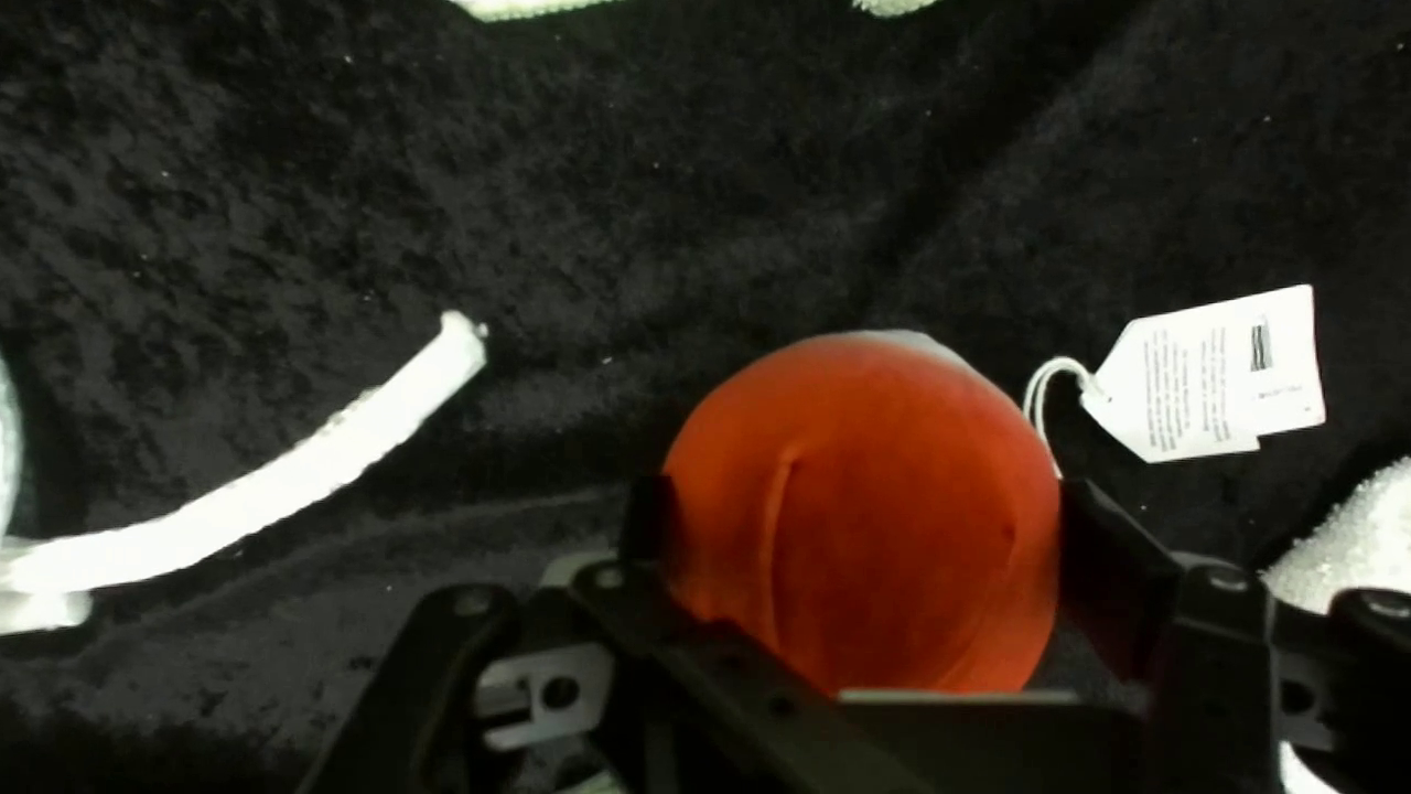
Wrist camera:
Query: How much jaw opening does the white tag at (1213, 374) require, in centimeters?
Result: 3.4 cm
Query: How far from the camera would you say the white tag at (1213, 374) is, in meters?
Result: 0.184 m
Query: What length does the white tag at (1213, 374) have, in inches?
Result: 2.0 in
